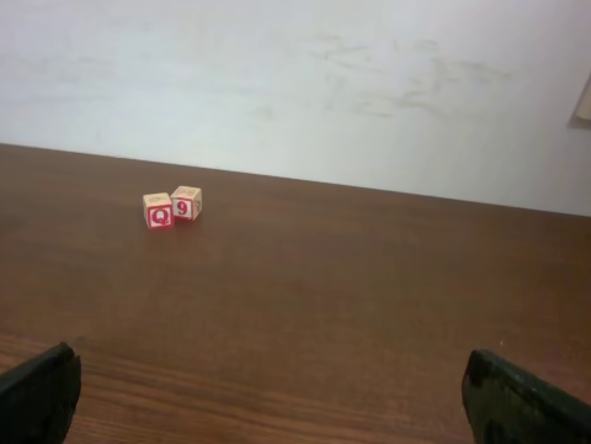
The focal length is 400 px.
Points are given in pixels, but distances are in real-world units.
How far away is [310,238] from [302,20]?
27.8 centimetres

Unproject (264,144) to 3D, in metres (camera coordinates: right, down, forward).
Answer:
(-0.048, -0.116, 0.600)

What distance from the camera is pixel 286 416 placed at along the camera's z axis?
0.27 m

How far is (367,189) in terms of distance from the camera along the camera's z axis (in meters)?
0.62

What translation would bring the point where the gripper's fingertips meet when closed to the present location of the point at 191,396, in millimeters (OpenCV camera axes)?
(-67, 87, 180)

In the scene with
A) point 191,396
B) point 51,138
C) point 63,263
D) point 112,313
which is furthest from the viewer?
point 51,138

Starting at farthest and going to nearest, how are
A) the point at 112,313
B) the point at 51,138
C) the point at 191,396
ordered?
the point at 51,138, the point at 112,313, the point at 191,396

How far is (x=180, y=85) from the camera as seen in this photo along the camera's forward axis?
56.6cm

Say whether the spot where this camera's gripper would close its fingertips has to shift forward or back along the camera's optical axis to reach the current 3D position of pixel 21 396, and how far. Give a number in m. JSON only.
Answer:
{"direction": "back", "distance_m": 0.024}

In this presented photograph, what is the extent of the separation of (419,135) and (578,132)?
20.0 cm

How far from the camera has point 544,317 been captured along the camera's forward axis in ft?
1.31

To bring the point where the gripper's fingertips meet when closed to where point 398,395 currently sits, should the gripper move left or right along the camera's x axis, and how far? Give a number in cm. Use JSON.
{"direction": "right", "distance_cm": 8.2}

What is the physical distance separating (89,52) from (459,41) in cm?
50.1

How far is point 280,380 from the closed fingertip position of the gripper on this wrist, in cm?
21.8

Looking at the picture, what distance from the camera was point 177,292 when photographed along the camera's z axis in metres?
0.37

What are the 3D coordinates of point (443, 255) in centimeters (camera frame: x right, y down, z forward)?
(17.2, 3.9, 47.6)

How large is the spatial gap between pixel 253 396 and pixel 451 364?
6.48 inches

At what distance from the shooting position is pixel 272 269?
1.363 ft

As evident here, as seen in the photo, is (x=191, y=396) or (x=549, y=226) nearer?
(x=191, y=396)

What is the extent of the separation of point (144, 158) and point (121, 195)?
0.425 ft

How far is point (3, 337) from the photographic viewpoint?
296 millimetres

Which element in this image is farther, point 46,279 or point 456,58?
point 456,58

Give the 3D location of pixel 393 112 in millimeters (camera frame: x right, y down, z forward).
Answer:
(133, -149, 555)

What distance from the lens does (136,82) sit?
0.57 meters

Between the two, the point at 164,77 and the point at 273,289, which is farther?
the point at 164,77

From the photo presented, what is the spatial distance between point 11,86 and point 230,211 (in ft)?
1.34

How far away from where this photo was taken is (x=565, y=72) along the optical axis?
1.666ft
